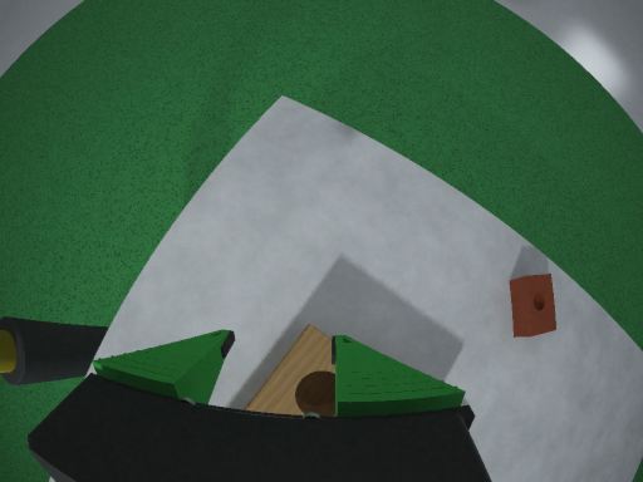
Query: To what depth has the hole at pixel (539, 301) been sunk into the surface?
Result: roughly 0.3 inches
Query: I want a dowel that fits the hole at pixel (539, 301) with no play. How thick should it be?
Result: roughly 0.8 inches
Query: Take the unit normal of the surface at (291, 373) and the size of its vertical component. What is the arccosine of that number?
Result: roughly 0 degrees
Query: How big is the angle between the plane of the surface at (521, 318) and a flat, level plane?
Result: roughly 90 degrees
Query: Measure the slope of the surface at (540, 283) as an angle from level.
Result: roughly 0 degrees
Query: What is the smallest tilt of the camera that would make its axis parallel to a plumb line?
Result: roughly 18 degrees
